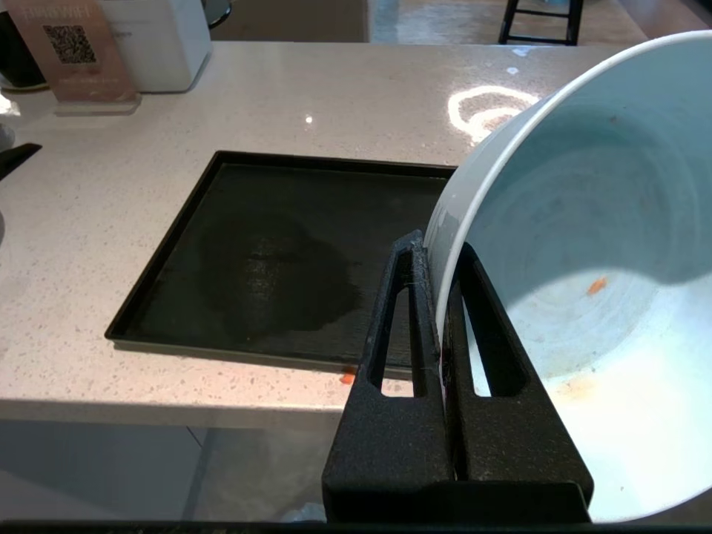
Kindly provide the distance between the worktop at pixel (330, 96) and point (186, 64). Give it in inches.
I'd say 7 in.
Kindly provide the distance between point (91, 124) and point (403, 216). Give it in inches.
I'd say 16 in.
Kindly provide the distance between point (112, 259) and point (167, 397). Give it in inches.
I'd say 6 in.
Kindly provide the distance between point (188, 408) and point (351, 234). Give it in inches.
I'd say 8 in.
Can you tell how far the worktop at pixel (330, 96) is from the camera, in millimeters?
The depth is 656 mm.
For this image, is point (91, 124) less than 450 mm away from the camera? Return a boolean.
false
